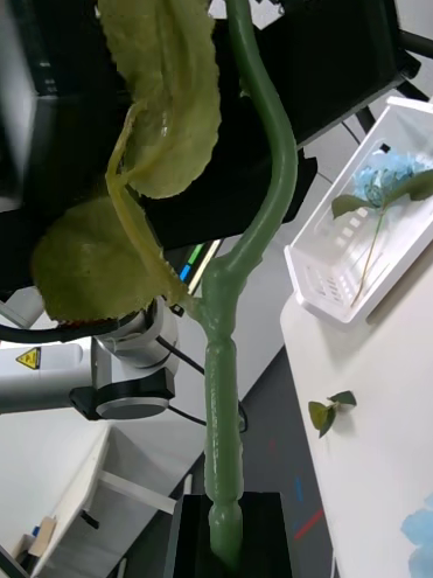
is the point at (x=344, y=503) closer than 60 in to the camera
Yes

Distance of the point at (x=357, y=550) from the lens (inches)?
21.8 in

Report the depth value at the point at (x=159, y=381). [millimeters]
470 mm

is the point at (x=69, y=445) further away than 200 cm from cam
Yes

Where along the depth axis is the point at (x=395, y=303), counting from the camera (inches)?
28.7 in

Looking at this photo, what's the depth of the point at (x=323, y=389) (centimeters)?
80.0 cm

